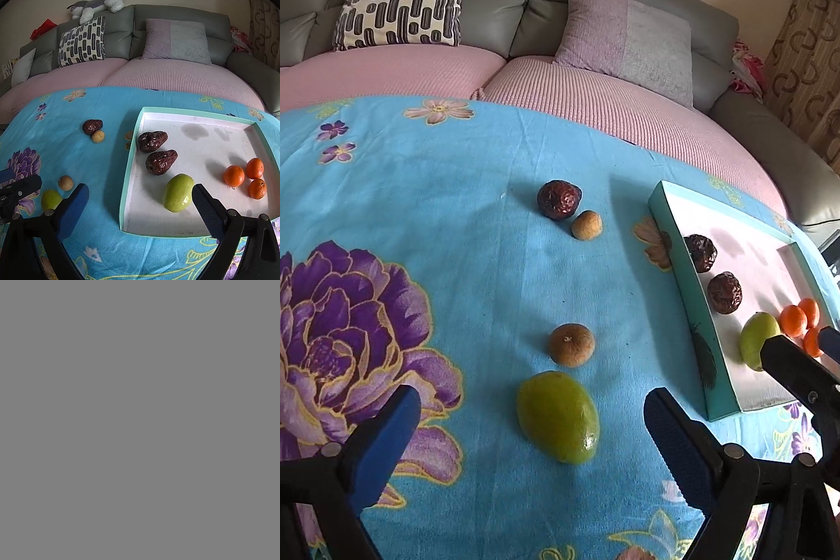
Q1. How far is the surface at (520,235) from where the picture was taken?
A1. 216 mm.

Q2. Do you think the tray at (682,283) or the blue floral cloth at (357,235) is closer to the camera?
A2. The blue floral cloth.

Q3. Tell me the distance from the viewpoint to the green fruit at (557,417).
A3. 122 mm.

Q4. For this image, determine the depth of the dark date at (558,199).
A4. 222 mm.

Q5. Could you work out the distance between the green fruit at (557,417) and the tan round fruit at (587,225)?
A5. 147 mm.

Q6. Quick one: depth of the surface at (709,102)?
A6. 796 mm.

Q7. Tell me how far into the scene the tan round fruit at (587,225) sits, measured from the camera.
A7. 224 mm.

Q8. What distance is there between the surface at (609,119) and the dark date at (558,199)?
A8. 308 mm.

